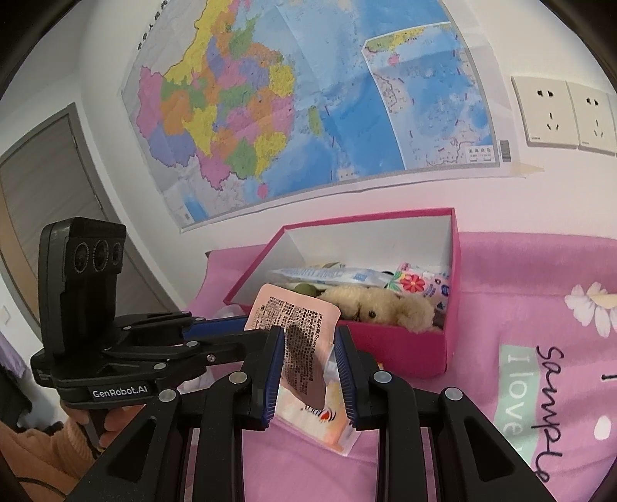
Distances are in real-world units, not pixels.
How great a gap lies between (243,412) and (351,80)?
344 millimetres

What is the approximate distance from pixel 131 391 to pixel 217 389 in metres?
0.051

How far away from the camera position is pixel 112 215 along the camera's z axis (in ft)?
3.409

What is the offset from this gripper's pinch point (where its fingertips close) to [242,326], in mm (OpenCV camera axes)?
(-50, 3, 34)

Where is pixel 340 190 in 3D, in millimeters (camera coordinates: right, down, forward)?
(48, -128, 357)

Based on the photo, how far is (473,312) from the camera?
0.237 metres

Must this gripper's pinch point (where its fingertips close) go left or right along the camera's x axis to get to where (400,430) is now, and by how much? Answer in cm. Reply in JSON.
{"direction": "right", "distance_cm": 2.4}

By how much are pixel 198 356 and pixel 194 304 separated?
508mm

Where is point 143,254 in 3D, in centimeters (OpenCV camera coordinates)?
(-104.5, -10.7, 122.0)

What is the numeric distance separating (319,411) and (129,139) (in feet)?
3.337

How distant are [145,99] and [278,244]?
62.2 centimetres

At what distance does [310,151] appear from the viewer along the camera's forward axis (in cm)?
33.7

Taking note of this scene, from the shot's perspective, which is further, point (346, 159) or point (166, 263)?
point (166, 263)

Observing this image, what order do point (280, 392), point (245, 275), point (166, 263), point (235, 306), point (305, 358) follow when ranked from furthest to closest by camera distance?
point (166, 263) → point (245, 275) → point (235, 306) → point (280, 392) → point (305, 358)

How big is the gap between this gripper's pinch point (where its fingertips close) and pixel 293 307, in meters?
0.021

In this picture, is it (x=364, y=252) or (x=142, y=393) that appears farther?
(x=364, y=252)

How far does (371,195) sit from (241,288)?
0.783 feet

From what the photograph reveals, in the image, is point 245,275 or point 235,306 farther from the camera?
point 245,275

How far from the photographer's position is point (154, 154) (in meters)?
0.567

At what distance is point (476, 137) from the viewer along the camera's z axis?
199mm

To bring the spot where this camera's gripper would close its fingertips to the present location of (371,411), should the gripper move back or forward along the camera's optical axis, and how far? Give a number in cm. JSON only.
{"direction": "back", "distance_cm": 6.4}

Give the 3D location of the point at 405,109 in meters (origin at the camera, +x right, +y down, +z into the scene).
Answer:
(0.118, -0.200, 0.225)

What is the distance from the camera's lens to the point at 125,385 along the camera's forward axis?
0.074 m

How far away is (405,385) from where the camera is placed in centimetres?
7.1

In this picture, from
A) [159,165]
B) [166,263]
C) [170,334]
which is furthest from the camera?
[166,263]

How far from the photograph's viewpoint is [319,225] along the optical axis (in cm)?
37.1

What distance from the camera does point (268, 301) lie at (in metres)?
0.152
